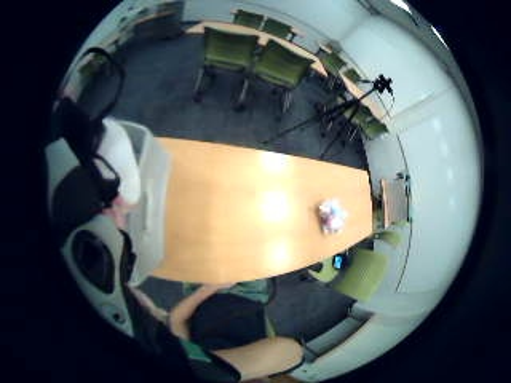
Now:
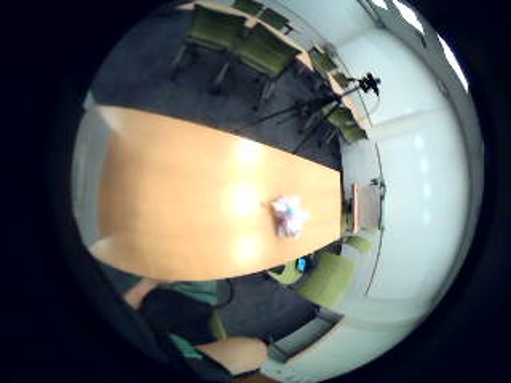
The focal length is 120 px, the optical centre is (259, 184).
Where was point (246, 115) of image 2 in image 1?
[272, 127]
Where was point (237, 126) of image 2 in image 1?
[265, 139]
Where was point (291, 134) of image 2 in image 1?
[316, 139]
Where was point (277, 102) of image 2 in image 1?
[296, 110]
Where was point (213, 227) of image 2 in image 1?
[275, 230]
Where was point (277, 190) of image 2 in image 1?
[318, 195]
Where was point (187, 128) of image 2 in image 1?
[246, 153]
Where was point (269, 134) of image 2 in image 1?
[295, 142]
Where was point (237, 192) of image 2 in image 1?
[290, 200]
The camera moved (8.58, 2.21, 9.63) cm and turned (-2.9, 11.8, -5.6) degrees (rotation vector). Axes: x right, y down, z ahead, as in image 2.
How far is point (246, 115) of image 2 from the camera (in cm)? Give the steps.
In image 1: (272, 127)
Lens distortion: too large to triangulate
Depth by eye ≈ 117.0 cm
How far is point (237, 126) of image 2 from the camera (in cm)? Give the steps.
In image 1: (265, 139)
Lens distortion: small
Corrected for the turn = (265, 139) rotated by (2.9, -11.8, 5.6) degrees = (245, 131)
Shift in x = 245 − 237 = 8 px, too small to triangulate
Depth by eye ≈ 110.4 cm
